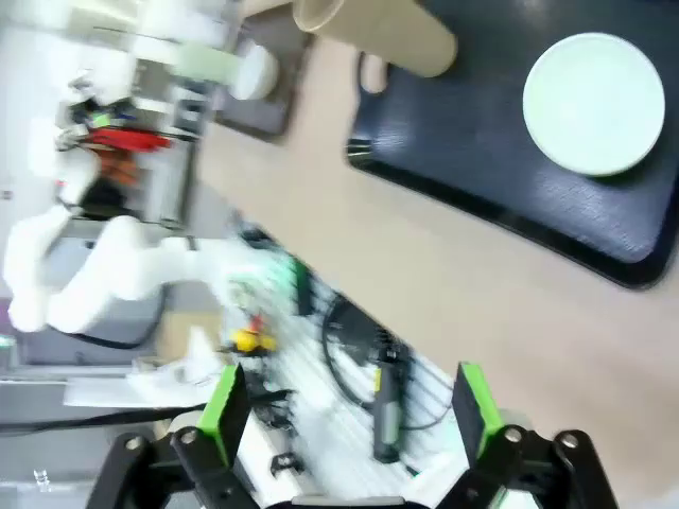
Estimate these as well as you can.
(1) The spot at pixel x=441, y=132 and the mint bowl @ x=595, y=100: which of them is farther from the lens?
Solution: spot at pixel x=441, y=132
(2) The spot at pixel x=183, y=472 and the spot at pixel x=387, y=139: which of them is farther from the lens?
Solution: spot at pixel x=387, y=139
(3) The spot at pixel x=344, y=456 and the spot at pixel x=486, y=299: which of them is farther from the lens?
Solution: spot at pixel x=344, y=456
